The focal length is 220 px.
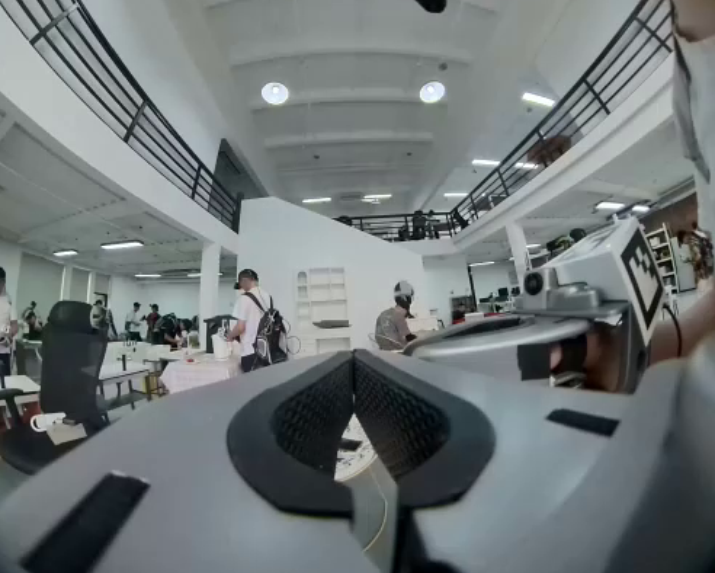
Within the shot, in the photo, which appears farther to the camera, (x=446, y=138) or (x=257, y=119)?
(x=446, y=138)

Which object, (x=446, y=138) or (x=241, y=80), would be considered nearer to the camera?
(x=241, y=80)

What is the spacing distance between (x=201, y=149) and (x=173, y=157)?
0.885m

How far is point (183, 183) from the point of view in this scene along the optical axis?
258.9 centimetres

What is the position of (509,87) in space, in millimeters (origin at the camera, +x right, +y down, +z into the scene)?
(3860, -4690, 3406)

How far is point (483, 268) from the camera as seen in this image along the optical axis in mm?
8142

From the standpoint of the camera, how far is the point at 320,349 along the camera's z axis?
12.830ft

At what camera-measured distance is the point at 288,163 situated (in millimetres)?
6003

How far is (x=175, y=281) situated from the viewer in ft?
17.332

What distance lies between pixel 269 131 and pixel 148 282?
570.9 centimetres

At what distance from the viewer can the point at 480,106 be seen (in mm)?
4105

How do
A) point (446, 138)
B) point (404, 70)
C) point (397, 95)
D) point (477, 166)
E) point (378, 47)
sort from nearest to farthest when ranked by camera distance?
point (378, 47)
point (404, 70)
point (397, 95)
point (446, 138)
point (477, 166)

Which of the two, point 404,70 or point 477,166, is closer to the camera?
point 404,70

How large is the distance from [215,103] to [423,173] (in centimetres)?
677.1

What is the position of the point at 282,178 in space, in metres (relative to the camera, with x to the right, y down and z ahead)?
(-2.577, -3.646, 6.637)

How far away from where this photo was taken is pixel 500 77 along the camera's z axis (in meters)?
3.175

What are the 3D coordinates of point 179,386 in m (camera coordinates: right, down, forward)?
(-1.474, 0.901, 1.510)

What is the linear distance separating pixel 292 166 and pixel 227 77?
11.348 feet

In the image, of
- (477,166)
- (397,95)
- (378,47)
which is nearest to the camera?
(378,47)

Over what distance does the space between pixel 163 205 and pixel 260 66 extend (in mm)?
3630

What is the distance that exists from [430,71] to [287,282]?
5649mm

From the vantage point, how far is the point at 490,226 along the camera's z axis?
4.774 m

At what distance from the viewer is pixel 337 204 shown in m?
8.665
